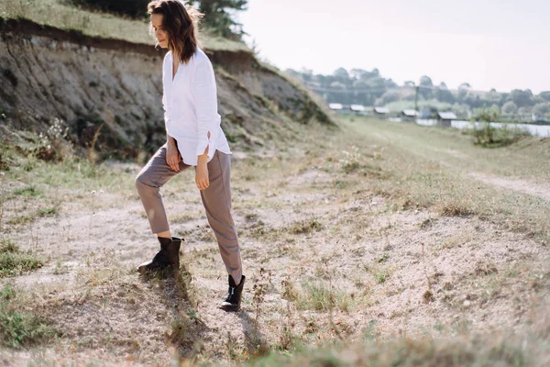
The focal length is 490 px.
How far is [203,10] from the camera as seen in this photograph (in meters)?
27.1

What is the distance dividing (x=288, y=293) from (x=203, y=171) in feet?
5.31

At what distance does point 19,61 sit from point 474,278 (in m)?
11.7

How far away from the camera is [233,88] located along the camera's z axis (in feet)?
63.4

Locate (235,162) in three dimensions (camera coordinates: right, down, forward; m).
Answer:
(-1.08, -0.56, 13.23)

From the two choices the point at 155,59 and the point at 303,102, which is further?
the point at 303,102

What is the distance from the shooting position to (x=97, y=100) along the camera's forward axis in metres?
13.2

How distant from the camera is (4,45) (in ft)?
38.2

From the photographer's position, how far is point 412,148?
781 inches

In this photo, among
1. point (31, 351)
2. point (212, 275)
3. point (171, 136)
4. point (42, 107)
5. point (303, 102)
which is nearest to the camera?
point (31, 351)

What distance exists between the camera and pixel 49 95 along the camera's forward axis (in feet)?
39.7

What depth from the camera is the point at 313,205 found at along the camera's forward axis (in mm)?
8148

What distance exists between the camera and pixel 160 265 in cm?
457

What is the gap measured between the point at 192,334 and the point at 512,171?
32.0ft

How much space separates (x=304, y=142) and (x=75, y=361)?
14766mm

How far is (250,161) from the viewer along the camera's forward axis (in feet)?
44.5

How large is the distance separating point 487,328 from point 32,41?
41.8 feet

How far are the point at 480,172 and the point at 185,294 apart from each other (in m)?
9.07

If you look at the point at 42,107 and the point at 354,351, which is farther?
the point at 42,107

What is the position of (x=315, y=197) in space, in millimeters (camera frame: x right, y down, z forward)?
(736, 256, 8828)

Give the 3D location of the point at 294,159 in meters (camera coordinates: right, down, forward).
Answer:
(0.57, -0.71, 14.23)

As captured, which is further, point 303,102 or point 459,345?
point 303,102

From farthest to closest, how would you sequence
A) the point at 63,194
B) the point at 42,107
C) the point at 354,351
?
the point at 42,107 > the point at 63,194 > the point at 354,351
